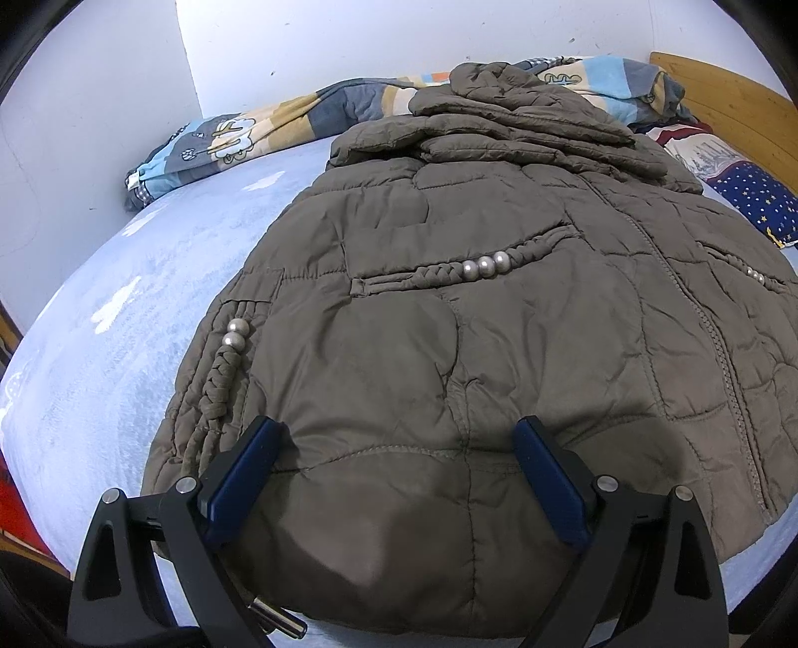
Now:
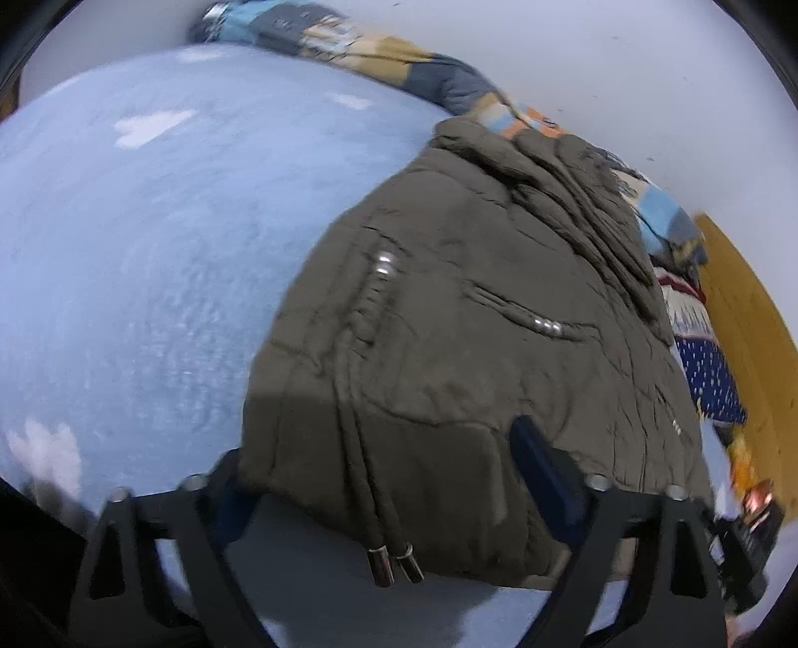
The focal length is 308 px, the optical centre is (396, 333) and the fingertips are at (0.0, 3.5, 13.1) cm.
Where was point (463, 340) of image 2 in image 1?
[341, 355]
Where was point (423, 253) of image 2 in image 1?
[284, 287]
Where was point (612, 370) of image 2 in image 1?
[613, 261]
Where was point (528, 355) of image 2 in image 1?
[461, 318]
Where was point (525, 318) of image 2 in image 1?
[446, 274]
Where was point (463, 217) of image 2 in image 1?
[337, 219]
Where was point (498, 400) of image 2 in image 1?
[401, 408]
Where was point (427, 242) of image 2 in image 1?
[288, 272]
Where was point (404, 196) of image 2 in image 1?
[265, 245]
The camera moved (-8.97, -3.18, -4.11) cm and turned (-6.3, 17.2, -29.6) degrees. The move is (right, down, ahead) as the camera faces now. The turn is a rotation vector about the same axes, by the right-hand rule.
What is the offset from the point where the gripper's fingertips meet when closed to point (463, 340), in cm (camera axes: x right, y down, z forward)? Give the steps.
Same point in image 1: (341, 355)
Lens distortion: small
With the camera's turn undone = (341, 355) rotated by (6.3, -17.2, 29.6) degrees = (246, 264)
Shift in x = 246 - 463 = -217 px
Pixels from centre = 246 - 396 = -150 px
Depth = (focal length * move right - pixels from centre * move ahead) / shift = (308 * (-8.97) - (-150) * (-4.11)) / (-217) = (-2762.76 - 616.5) / (-217) = -3379.26 / (-217) = 15.6 cm
Right of the camera = (x - centre x) * depth / focal length = (463 - 396) * 15.6 / 308 = 3.4 cm
Down from the camera = (y - centre y) * depth / focal length = (340 - 333) * 15.6 / 308 = 0.4 cm
From the fingertips = (right, down, depth) - fingertips = (3.4, 0.4, 15.6) - (0.0, 3.5, 13.1) = (3.4, -3.1, 2.5) cm
Would closing now pinch that exact spot? no
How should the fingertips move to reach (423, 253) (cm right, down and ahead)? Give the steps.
Same point in image 1: (284, 287)
Lens distortion: small
With the camera's turn undone = (284, 287) rotated by (6.3, -17.2, 29.6) degrees = (219, 156)
Shift in x = 219 - 423 = -204 px
Pixels from centre = 219 - 396 = -177 px
Depth = (focal length * move right - pixels from centre * move ahead) / shift = (308 * (-8.97) - (-177) * (-4.11)) / (-204) = (-2762.76 - 727.47) / (-204) = -3490.23 / (-204) = 17.1 cm
Right of the camera: about 1.5 cm
Down from the camera: about -4.6 cm
From the fingertips = (right, down, depth) - fingertips = (1.5, -4.6, 17.1) - (0.0, 3.5, 13.1) = (1.5, -8.1, 4.0) cm
Would closing now pinch that exact spot? no
